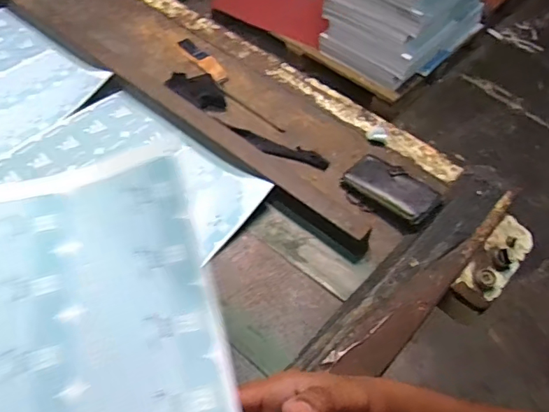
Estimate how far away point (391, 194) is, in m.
0.779
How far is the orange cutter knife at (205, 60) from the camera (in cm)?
96.2
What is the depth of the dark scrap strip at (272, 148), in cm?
82.2
